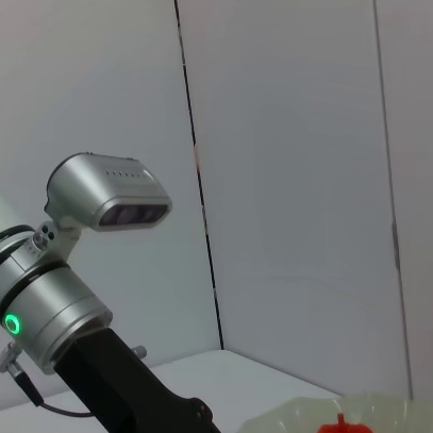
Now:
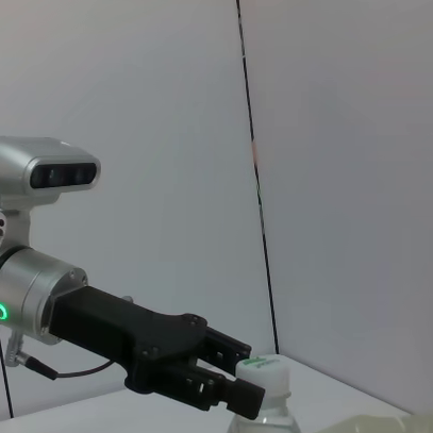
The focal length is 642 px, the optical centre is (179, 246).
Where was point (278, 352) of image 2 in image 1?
[223, 348]
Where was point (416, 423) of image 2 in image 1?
[350, 405]
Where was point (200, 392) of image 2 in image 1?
moved
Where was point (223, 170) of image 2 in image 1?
[167, 173]
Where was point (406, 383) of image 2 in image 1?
[342, 369]
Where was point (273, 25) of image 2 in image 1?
[212, 33]
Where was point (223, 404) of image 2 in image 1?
hidden
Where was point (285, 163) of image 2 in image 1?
[226, 165]
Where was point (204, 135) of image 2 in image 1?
[148, 139]
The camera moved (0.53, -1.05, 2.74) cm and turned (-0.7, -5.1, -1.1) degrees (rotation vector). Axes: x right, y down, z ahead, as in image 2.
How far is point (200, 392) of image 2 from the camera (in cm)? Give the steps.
Match in image 1: it moved, so can't triangulate
Depth ≈ 38.8 cm
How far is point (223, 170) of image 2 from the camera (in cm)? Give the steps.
Match in image 1: (167, 173)
Lens distortion: small
Without the rotation = (167, 173) rotated by (0.7, 5.1, 1.1) degrees = (226, 165)
Disparity in y = 165 - 170 = -5 px, too small to triangulate
Depth ≈ 94.2 cm
